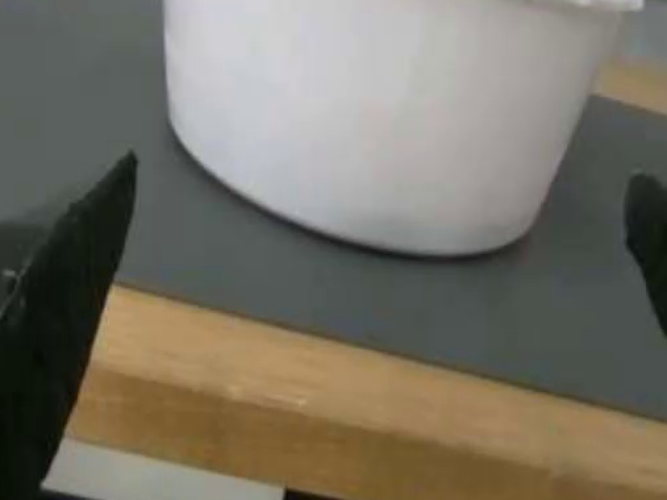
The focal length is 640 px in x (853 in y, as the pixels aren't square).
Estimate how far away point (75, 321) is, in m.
0.106
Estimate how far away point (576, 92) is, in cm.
26.0
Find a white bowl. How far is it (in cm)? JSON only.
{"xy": [384, 62], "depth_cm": 22.3}
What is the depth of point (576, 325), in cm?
26.1
